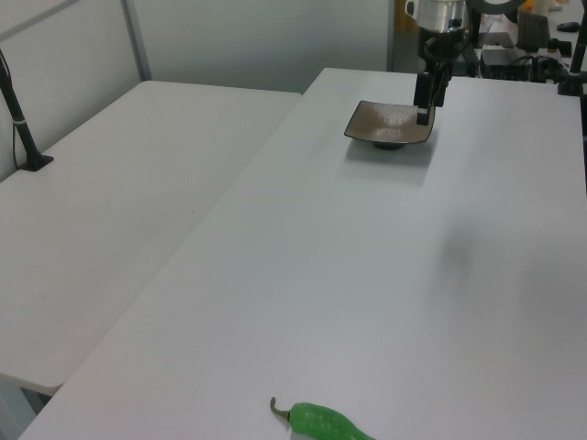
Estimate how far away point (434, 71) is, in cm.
98.7
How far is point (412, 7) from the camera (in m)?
1.001
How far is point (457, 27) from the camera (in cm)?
94.0
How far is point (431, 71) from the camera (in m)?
0.990
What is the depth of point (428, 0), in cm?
93.1
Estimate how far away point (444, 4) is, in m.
0.915
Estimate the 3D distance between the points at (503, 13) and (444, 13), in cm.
11.8
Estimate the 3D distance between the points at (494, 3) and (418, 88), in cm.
20.4
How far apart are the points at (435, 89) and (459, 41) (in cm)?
8.9
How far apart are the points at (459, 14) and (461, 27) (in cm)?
2.5
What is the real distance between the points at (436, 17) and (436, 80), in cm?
11.2
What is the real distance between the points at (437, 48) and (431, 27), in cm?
3.7
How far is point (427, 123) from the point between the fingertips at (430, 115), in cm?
5.0
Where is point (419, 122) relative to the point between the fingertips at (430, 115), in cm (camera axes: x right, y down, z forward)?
-3.0, 2.1, -4.1
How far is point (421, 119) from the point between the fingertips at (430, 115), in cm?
5.6
